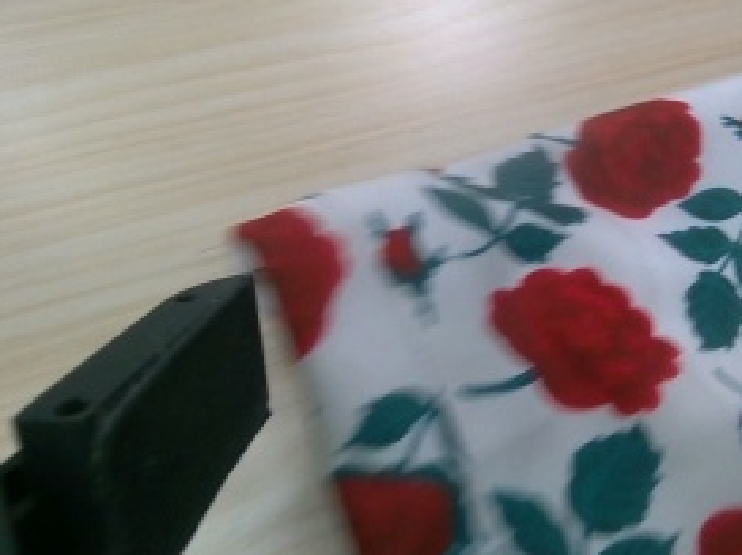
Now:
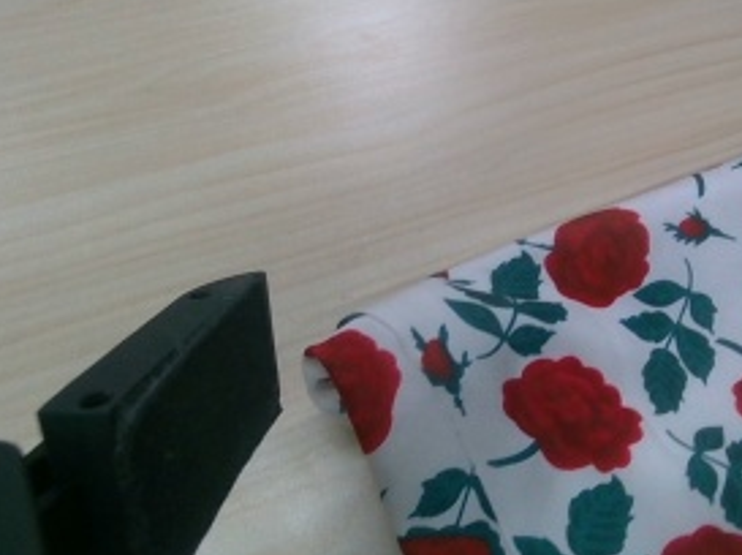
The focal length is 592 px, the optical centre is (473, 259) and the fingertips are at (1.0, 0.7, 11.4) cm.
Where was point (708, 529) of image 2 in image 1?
out of view
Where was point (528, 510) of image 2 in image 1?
[517, 454]
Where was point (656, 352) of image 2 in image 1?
[706, 274]
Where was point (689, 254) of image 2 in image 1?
out of view
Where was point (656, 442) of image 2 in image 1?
[699, 383]
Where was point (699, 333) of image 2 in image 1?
out of view
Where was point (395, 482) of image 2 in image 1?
[331, 400]
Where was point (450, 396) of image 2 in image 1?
[415, 299]
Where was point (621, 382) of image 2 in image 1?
[655, 306]
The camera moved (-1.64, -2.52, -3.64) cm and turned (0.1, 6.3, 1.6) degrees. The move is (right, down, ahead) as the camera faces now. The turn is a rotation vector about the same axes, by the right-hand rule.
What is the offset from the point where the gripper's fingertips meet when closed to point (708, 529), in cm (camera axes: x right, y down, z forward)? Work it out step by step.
Match in image 1: out of view, so can't triangulate
Estimated depth: about 15.1 cm
Right of the camera = (x - centre x) * depth / focal length = (708 - 473) * 15.1 / 592 = 6.0 cm
Down from the camera = (y - centre y) * depth / focal length = (529 - 259) * 15.1 / 592 = 6.9 cm
Offset = (right, down, depth) - fingertips = (6.0, 6.9, 15.1) - (1.0, 0.7, 11.4) = (5.0, 6.2, 3.7) cm
Between the fingers? no
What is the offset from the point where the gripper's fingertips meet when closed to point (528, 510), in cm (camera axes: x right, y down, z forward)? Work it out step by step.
Match in image 1: (517, 454)
Lens distortion: small
Corrected for the turn = (517, 454) rotated by (-0.1, -6.3, -1.6) degrees = (457, 454)
Shift in x = 457 - 528 = -71 px
Pixels from centre = 457 - 473 = -16 px
Depth = (focal length * move right - pixels from centre * move ahead) / shift = (592 * (-1.64) - (-16) * (-3.64)) / (-71) = (-970.88 - 58.24) / (-71) = -1029.12 / (-71) = 14.5 cm
Right of the camera = (x - centre x) * depth / focal length = (528 - 473) * 14.5 / 592 = 1.3 cm
Down from the camera = (y - centre y) * depth / focal length = (510 - 259) * 14.5 / 592 = 6.1 cm
Offset = (right, down, depth) - fingertips = (1.3, 6.1, 14.5) - (1.0, 0.7, 11.4) = (0.3, 5.4, 3.1) cm
Between the fingers? no
